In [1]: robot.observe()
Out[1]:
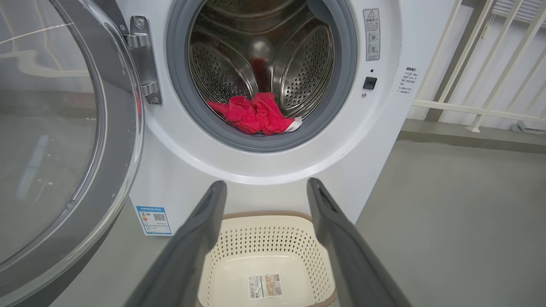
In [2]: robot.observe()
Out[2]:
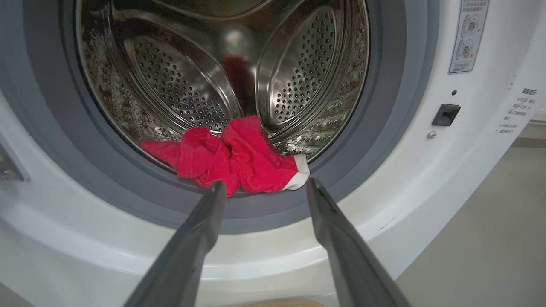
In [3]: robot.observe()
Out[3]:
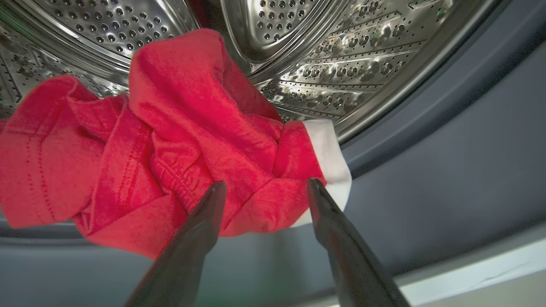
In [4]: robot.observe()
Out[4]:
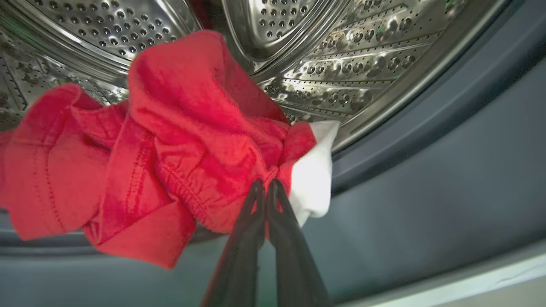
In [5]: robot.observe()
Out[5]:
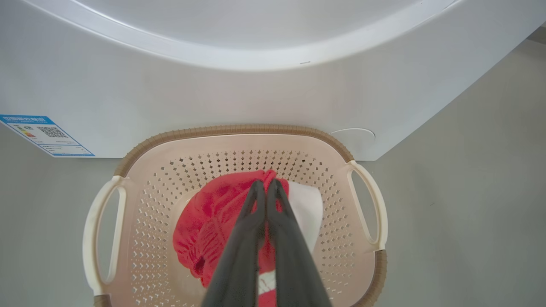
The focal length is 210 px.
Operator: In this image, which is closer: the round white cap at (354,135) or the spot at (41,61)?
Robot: the spot at (41,61)
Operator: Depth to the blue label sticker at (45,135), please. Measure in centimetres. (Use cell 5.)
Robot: 25.3 cm
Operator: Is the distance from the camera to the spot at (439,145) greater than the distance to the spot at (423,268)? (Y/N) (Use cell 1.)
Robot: Y
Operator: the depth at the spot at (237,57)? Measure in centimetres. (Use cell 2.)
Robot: 42.1 cm
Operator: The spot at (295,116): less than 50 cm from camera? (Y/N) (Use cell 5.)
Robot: Y
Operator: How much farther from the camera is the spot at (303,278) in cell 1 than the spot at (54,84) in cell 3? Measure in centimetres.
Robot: 40.4 cm
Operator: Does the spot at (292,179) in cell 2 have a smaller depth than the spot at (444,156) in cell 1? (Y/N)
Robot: Y
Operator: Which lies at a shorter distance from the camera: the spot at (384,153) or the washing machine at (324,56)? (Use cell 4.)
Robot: the spot at (384,153)
